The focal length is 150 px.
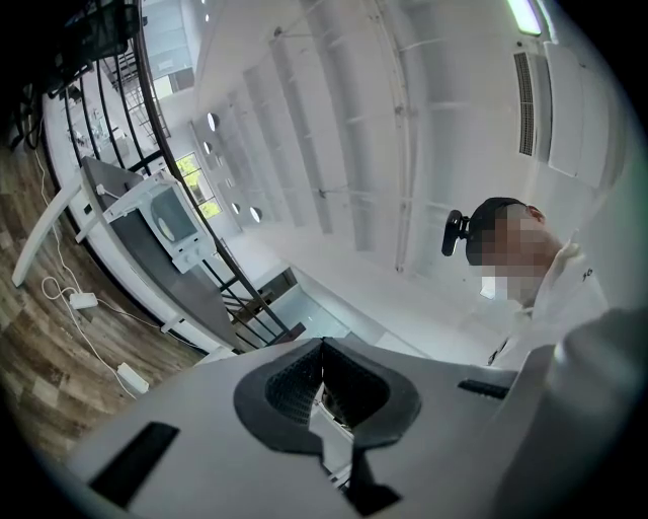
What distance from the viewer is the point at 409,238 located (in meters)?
2.561

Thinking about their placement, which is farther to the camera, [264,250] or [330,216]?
[264,250]

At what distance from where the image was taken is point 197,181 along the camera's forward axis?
513.9 centimetres

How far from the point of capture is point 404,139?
1657 millimetres

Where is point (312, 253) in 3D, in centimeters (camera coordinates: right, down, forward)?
(-30.5, -27.7, 449.0)

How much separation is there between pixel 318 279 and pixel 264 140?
15.530 ft

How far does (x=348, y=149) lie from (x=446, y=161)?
1814 mm

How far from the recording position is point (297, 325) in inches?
112.54

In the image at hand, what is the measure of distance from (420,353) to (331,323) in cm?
311.7

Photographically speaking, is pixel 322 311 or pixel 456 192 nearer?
pixel 456 192

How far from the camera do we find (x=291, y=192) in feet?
15.997

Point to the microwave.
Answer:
[169, 219]

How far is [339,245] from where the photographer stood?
14.663 feet

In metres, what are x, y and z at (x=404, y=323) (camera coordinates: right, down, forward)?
(1.421, 1.053, 2.393)

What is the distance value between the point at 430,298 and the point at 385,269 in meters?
1.186

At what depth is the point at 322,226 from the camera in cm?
477.5

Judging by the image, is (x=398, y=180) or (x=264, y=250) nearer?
(x=398, y=180)

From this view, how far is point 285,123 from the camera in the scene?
3243 mm
